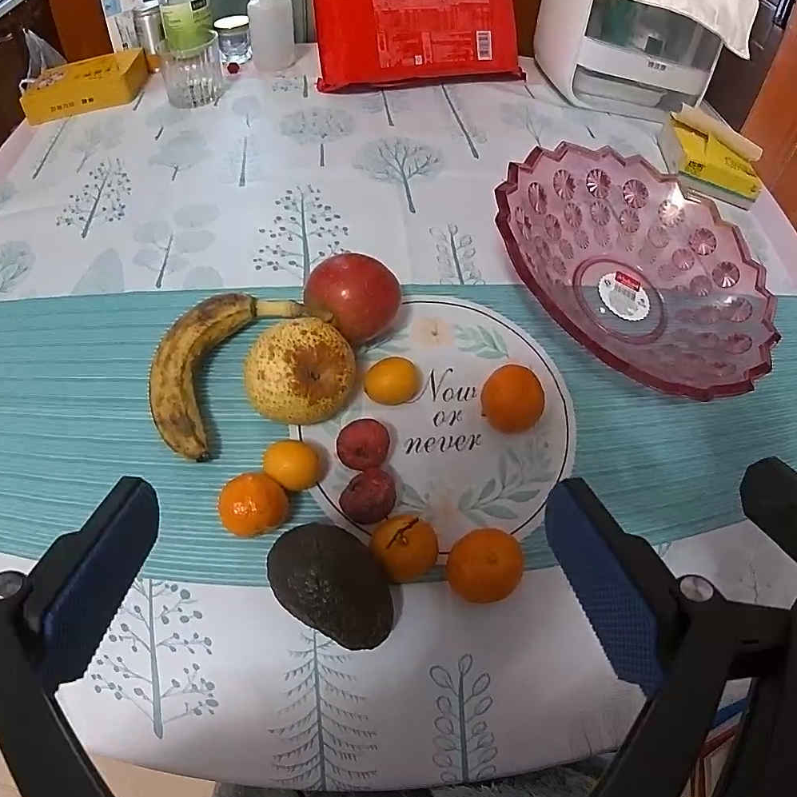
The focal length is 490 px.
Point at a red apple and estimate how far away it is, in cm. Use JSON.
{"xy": [356, 286], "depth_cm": 32.3}
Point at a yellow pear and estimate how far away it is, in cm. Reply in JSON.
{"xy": [298, 369], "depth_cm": 29.2}
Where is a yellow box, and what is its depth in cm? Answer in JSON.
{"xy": [107, 81], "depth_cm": 54.8}
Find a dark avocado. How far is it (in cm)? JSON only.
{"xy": [324, 579], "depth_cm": 22.6}
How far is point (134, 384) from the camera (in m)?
0.347
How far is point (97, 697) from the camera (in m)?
0.223
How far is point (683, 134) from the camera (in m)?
0.483
